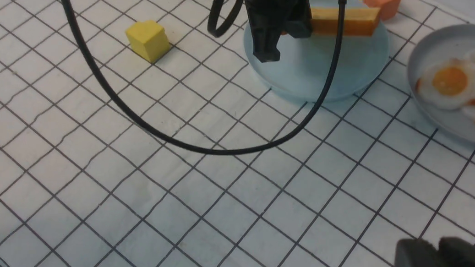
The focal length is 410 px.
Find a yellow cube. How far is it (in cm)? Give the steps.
Location: (144, 33)
Opposite edges: (133, 50), (163, 28)
Span in pixels = √((163 − 133)² + (50 − 28)²) = 37 px
Physical span ≈ 5.0 cm
Distance = focal length × physical span ÷ span in pixels = 410 × 5.0 ÷ 37 = 55.4 cm
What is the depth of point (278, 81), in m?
0.526
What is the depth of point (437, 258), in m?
0.098
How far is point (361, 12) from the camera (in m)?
0.519
